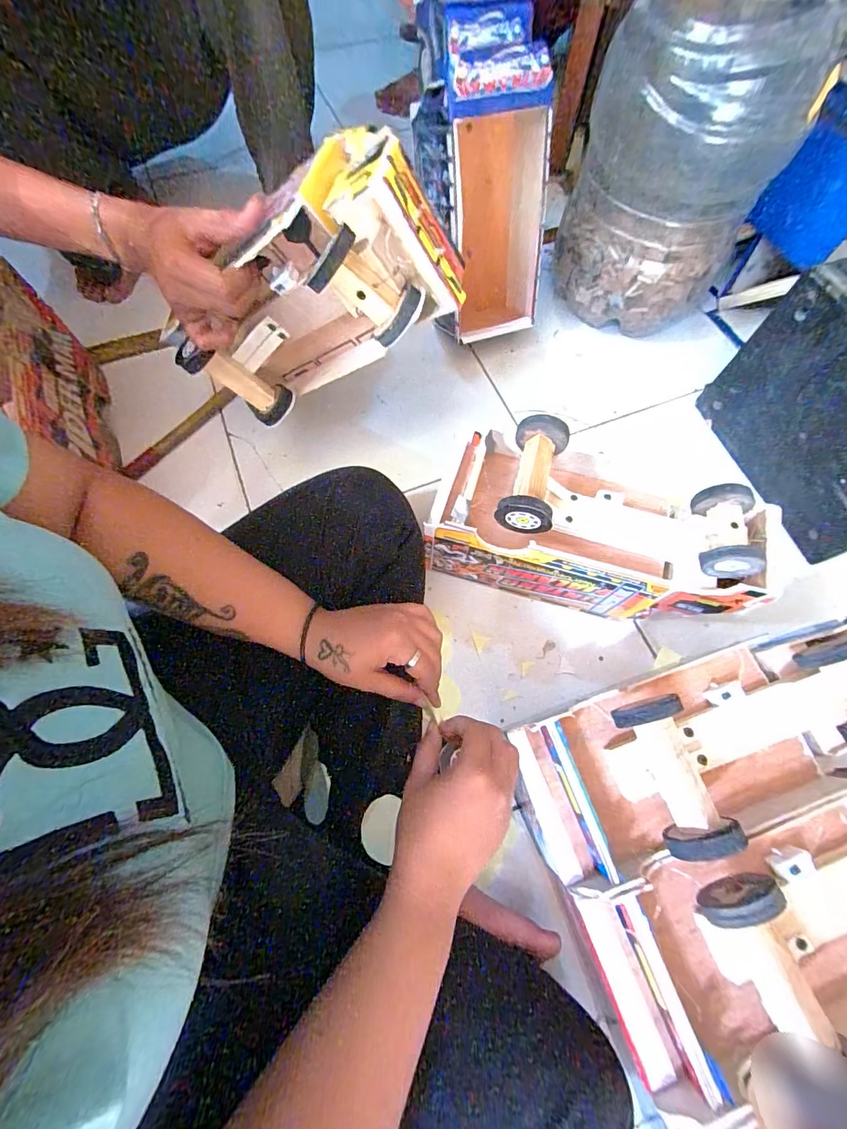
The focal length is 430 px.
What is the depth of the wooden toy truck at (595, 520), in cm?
47.6
